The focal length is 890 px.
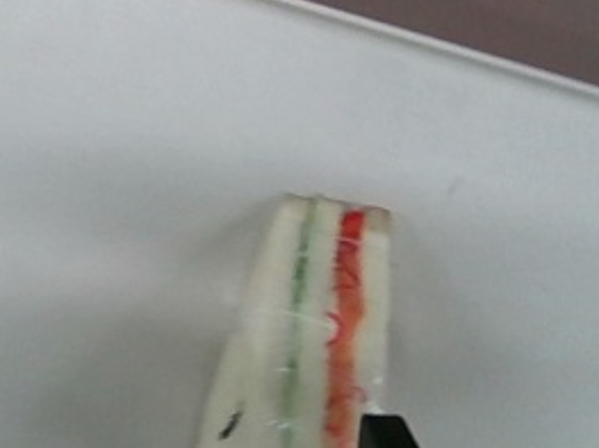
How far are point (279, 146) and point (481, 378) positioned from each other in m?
0.140

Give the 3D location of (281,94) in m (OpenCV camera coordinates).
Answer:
(-0.008, -0.055, 0.374)

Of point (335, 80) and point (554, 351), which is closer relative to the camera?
point (335, 80)

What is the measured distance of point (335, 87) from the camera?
0.377m

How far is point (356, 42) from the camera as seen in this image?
1.226ft

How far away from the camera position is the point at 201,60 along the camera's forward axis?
0.366m

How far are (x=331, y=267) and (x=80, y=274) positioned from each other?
0.354 feet

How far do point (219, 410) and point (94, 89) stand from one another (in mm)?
153

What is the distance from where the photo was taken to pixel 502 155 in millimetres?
394

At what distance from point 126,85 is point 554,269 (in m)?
0.204

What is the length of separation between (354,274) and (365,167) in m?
0.046

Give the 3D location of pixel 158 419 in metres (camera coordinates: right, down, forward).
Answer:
(-0.064, 0.087, 0.401)

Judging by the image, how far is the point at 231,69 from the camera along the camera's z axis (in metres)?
0.368

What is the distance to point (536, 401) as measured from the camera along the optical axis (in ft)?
1.391

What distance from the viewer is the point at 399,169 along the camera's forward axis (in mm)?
389

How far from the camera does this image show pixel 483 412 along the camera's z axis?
422 millimetres

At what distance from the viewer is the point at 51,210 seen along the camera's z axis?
14.62 inches

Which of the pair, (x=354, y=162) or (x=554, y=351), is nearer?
(x=354, y=162)

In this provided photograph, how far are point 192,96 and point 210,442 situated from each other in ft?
0.510

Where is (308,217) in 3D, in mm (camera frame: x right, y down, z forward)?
(3, -4, 384)
